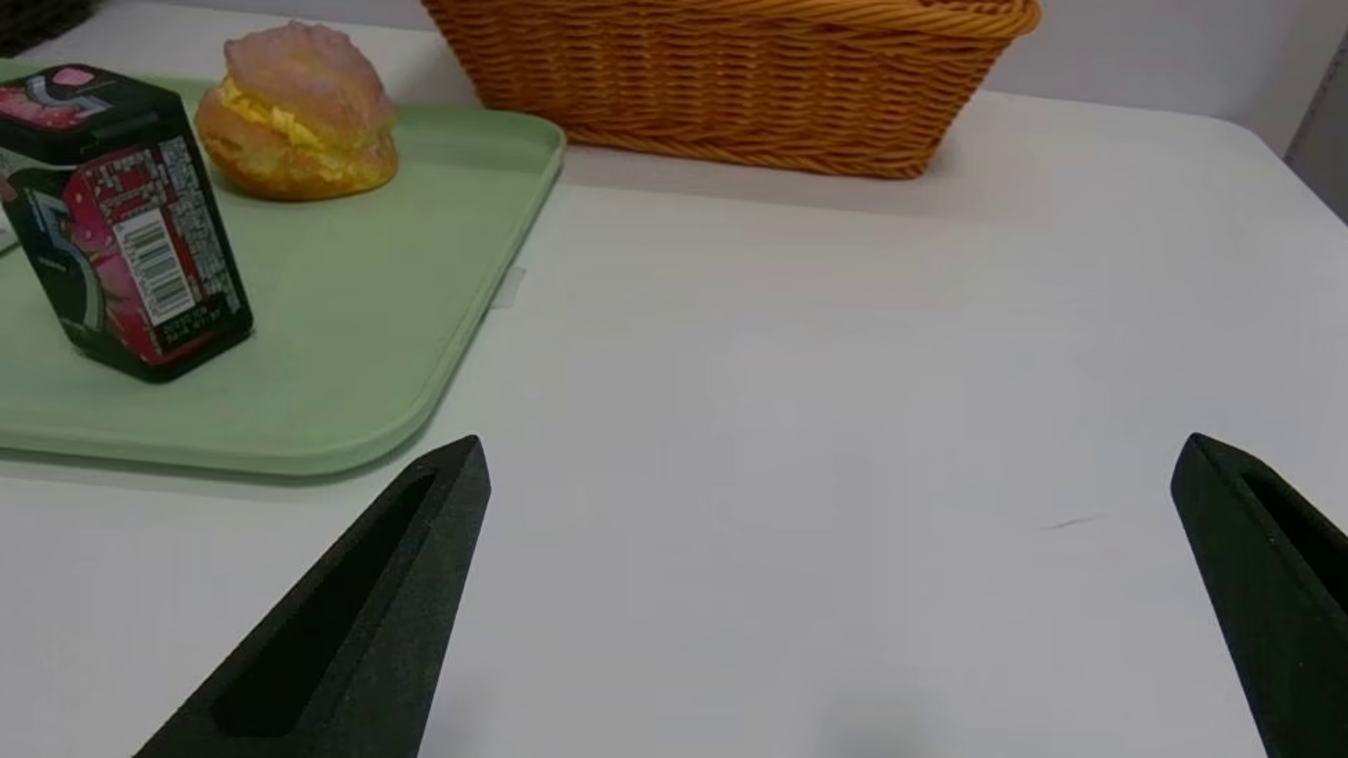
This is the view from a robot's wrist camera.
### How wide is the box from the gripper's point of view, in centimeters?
approximately 5.7 centimeters

